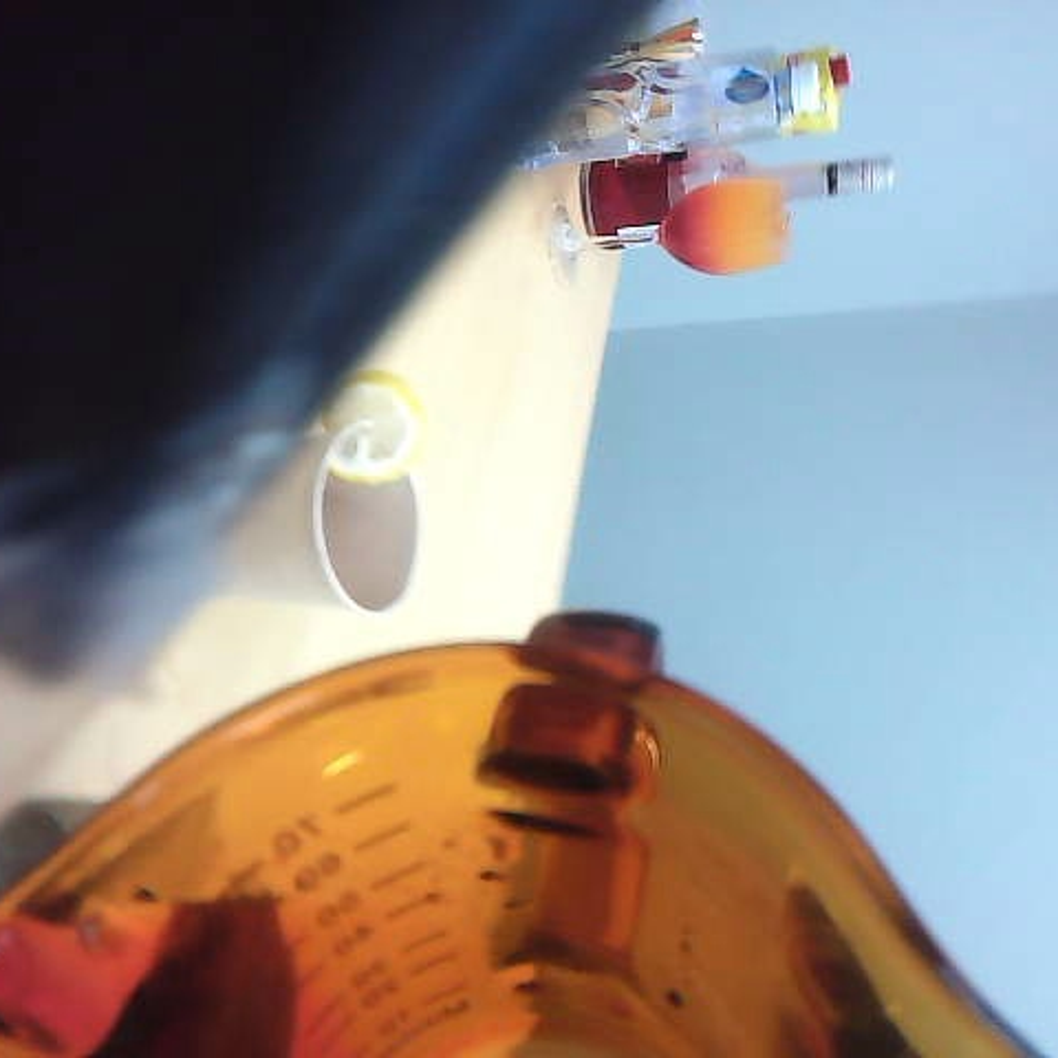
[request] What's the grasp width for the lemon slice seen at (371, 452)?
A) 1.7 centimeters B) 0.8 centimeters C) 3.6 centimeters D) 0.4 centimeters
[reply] C) 3.6 centimeters
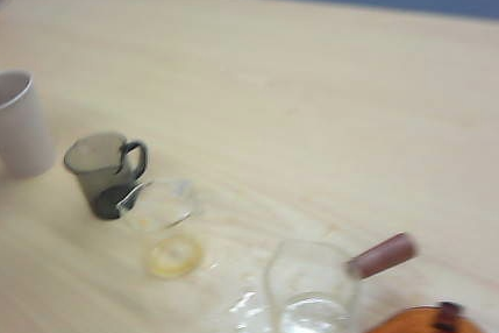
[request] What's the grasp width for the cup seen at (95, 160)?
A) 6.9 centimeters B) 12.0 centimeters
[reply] A) 6.9 centimeters
